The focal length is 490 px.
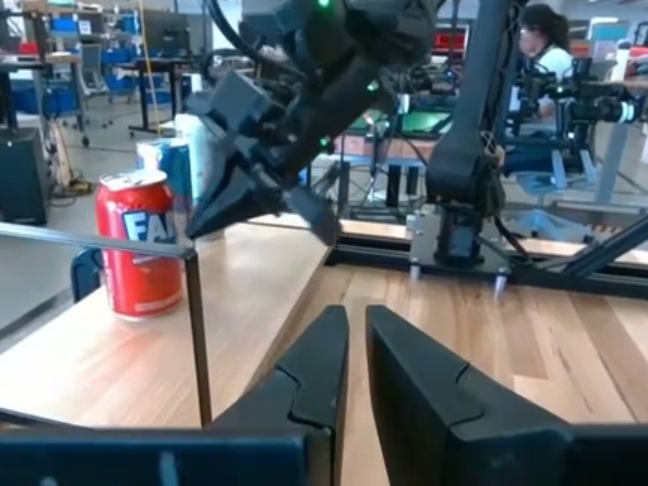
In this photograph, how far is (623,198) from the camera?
372.6 centimetres

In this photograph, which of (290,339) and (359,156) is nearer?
(290,339)

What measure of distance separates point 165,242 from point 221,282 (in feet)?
0.347

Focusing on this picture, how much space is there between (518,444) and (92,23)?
527.2 cm

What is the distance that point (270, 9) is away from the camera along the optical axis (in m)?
0.342

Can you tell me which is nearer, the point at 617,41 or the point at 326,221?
the point at 326,221

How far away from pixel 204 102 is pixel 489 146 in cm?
34.5

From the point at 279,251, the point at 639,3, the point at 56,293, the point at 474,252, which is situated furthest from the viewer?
the point at 639,3

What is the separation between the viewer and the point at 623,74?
335.5 cm

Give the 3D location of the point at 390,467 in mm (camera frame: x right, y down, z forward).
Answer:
(12, 39, 85)

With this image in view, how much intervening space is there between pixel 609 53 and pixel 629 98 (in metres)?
2.667

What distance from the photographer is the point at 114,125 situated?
4938mm

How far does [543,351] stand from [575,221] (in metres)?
3.162

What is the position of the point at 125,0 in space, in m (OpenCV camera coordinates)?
(-1.837, -2.235, 4.416)

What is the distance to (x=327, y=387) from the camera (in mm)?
67

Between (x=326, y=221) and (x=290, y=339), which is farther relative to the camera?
(x=290, y=339)

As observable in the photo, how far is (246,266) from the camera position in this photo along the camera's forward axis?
1.794 ft

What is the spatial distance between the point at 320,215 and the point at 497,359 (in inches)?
9.80

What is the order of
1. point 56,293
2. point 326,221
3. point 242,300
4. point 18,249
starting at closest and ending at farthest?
point 326,221 → point 242,300 → point 56,293 → point 18,249

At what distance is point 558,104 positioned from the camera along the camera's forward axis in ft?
5.694

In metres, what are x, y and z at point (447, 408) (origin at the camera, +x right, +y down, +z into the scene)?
(0.016, 0.021, 0.062)

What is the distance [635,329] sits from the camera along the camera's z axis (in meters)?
0.536

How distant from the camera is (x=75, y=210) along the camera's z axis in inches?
133.96
